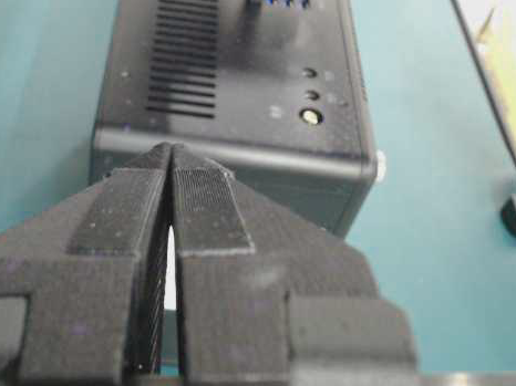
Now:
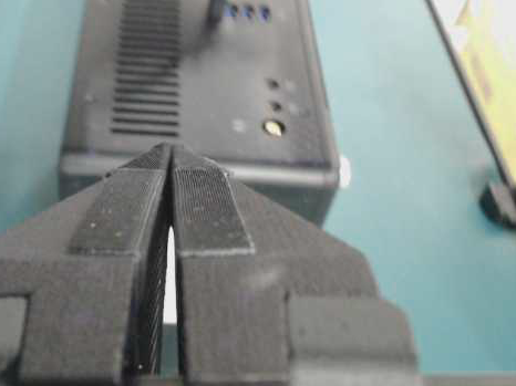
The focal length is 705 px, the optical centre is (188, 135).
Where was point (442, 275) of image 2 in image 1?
[460, 285]
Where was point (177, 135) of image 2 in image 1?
[213, 117]
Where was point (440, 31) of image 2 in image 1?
[467, 41]
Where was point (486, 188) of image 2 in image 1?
[509, 199]
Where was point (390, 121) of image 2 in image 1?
[413, 126]
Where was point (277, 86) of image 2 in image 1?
[315, 75]
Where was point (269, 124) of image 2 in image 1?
[306, 113]
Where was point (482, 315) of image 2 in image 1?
[499, 328]
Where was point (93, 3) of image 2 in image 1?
out of view
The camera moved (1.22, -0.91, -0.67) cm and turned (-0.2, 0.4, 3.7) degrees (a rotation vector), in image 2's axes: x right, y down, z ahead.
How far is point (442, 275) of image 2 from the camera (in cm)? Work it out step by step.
Match in image 1: (460, 285)
Lens distortion: small
Corrected for the turn = (460, 285) rotated by (0.2, -0.4, -3.7) degrees = (463, 264)
Shift in x = 463 − 442 = 21 px
Pixels from centre = 463 − 188 = 275 px
Depth = (focal length × move right − pixels from centre × move ahead) ÷ shift = (705 × 1.22 − 275 × (-0.67)) ÷ 21 = (860.1 − (-184.25)) ÷ 21 = 1044.35 ÷ 21 = 49.7 cm
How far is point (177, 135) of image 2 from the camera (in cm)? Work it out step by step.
Match in image 1: (213, 117)
Lens distortion: small
Corrected for the turn = (213, 117) rotated by (0.2, -0.4, -3.7) degrees = (207, 113)
Shift in x = 207 − 177 = 30 px
Pixels from centre = 207 − 188 = 19 px
Depth = (focal length × move right − pixels from centre × move ahead) ÷ shift = (705 × 1.22 − 19 × (-0.67)) ÷ 30 = (860.1 − (-12.73)) ÷ 30 = 872.83 ÷ 30 = 29.1 cm
